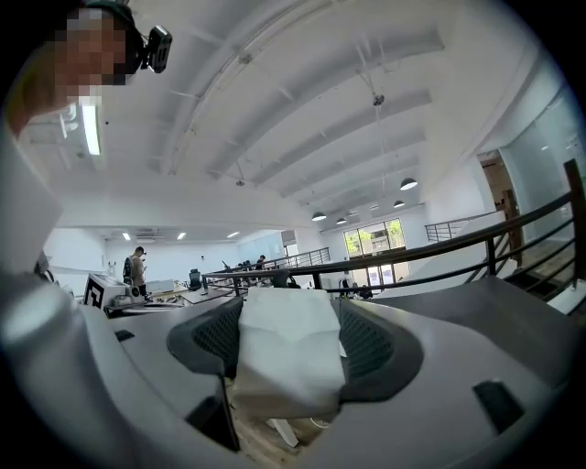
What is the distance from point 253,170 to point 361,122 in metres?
3.341

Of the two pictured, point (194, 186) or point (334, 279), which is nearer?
point (194, 186)

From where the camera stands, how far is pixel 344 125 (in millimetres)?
2766

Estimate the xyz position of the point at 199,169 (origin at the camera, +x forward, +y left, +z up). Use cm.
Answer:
(316.5, 254.9, 177.7)

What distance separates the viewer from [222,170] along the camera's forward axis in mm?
3388

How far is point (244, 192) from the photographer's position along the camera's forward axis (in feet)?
14.596

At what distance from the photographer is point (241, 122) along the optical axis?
2226 millimetres

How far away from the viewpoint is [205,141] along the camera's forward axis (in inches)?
93.79

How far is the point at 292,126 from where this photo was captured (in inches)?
106.54

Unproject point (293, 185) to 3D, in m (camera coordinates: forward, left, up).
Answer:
(5.537, -0.027, 2.006)

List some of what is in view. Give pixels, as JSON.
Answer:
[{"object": "tissue", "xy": [287, 361]}]

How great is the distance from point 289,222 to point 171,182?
14.603ft

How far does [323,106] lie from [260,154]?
200.3 cm

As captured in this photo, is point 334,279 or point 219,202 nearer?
point 219,202

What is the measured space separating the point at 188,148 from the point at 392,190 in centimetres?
817.6

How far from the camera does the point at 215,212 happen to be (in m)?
3.613

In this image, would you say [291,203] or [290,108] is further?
[291,203]

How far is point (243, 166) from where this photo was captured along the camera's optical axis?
3764mm
